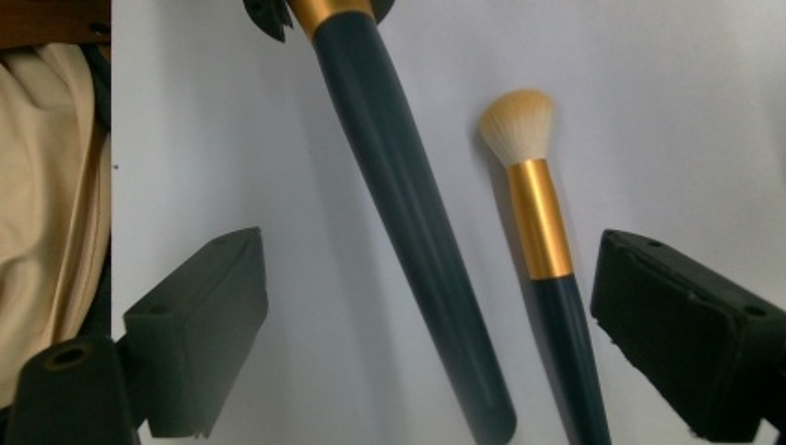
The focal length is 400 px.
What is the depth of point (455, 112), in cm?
18.1
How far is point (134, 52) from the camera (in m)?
0.19
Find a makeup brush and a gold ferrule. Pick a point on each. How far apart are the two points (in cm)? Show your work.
Makeup brush: pixel (516, 117), depth: about 15.4 cm
Gold ferrule: pixel (532, 195), depth: about 15.6 cm
Difference in the image plane: about 3.1 cm
Depth difference = 15.6 - 15.4 = 0.2 cm
Distance = sqrt(difference in the image plane^2 + depth difference^2) = sqrt(3.1^2 + 0.2^2) = 3.1 cm
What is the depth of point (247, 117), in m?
0.18
